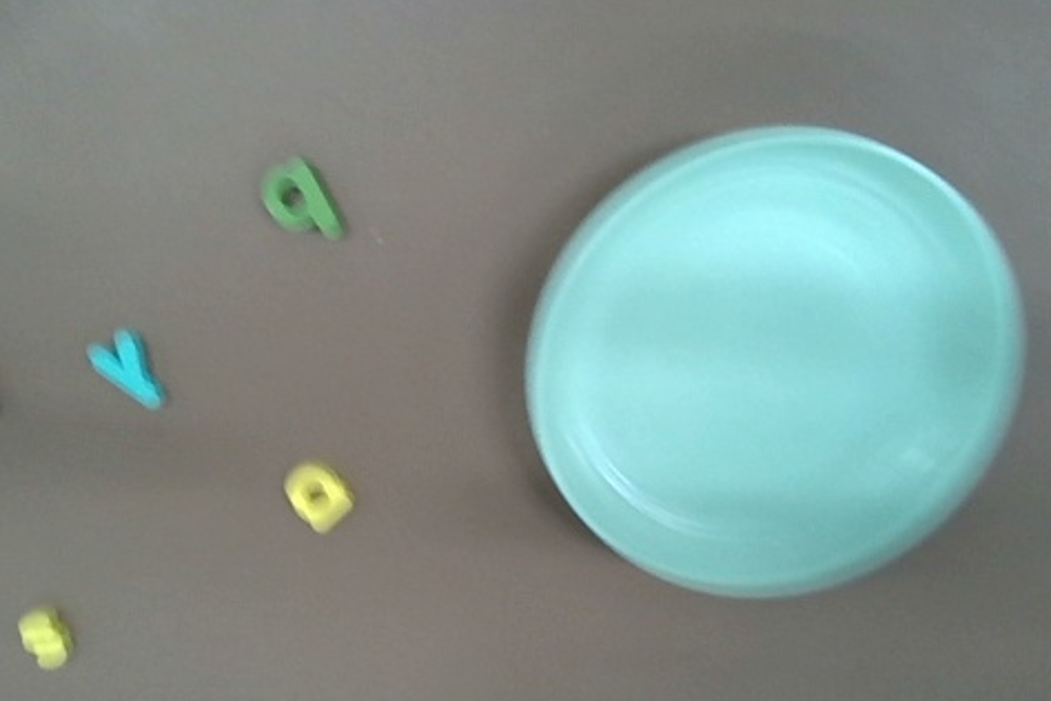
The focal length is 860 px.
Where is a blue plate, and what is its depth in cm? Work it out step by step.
Position in the image: (774, 369)
Endpoints: (528, 362), (1021, 362)
Span in the image = 1021 - 528 = 493 px
Real span ≈ 20.0 cm
Distance from the camera = focal length × real span / span in the image = 860 × 20.0 / 493 = 34.9 cm
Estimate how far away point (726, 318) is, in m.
0.368
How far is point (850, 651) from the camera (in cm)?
42.4
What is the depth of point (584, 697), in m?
0.441
